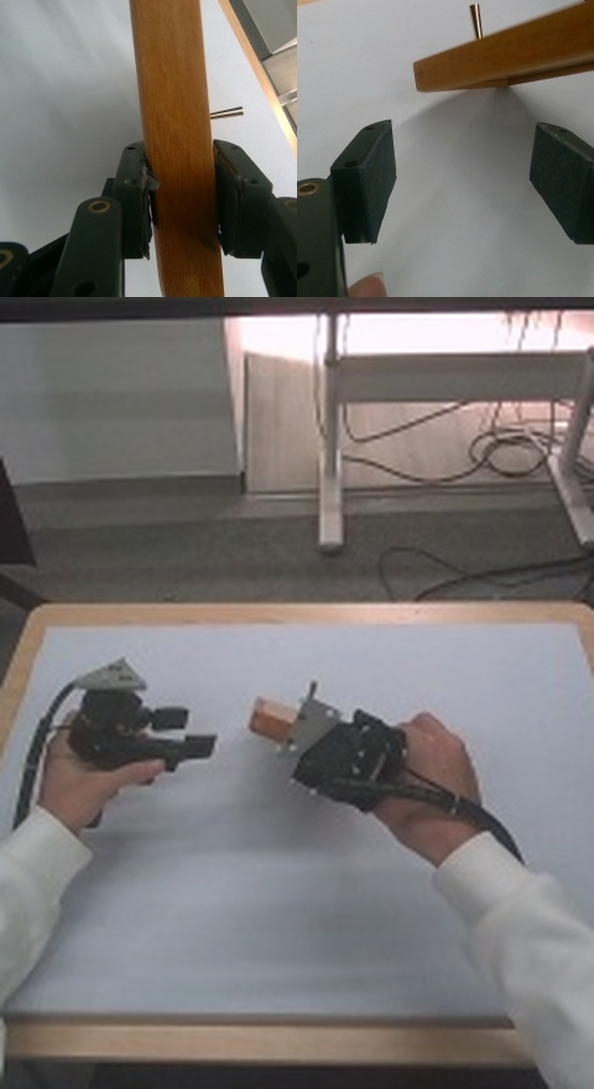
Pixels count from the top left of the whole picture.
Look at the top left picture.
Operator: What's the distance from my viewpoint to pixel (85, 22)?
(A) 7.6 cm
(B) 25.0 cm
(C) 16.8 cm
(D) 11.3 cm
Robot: (B) 25.0 cm
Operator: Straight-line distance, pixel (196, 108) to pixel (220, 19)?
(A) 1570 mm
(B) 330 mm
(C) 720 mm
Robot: (B) 330 mm
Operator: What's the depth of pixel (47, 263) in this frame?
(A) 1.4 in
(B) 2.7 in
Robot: (B) 2.7 in
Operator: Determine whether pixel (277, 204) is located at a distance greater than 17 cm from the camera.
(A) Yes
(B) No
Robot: (B) No
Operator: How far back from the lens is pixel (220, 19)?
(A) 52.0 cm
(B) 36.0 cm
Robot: (B) 36.0 cm
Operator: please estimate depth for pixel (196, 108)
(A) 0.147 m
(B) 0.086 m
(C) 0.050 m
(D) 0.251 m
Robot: (B) 0.086 m
